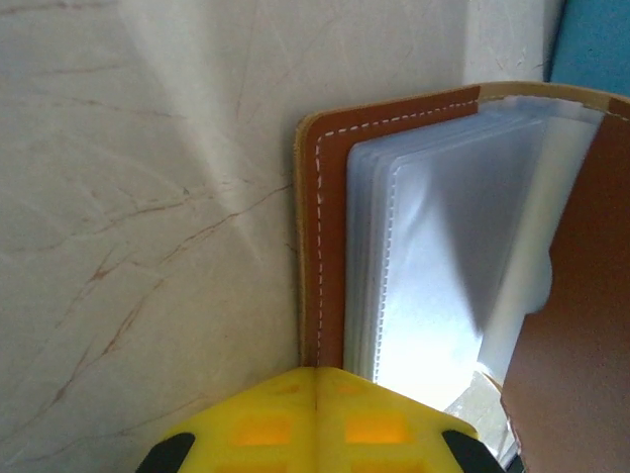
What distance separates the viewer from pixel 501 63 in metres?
0.12

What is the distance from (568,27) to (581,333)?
4.02 inches

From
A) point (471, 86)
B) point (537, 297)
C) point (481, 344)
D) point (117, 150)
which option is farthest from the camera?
point (481, 344)

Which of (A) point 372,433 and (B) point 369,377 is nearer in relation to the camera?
(A) point 372,433

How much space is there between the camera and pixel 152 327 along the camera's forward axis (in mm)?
63

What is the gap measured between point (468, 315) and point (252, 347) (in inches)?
2.96

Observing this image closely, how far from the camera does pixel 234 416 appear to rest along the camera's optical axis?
0.229ft

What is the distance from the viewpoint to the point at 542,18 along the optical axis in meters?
0.13

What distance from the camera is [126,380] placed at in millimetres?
62

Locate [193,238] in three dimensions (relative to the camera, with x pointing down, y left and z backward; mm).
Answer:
(0, 20, -63)

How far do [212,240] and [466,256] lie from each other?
2.73 inches

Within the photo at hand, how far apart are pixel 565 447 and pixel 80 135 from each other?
0.15 m

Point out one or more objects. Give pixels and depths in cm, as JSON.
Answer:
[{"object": "cover", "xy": [591, 299], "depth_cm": 10.6}]

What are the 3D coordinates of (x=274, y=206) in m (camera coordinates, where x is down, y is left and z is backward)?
(-0.005, 0.008, -0.073)

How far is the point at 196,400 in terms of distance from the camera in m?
0.07

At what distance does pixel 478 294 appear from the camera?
122mm

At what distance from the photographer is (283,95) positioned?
0.07m
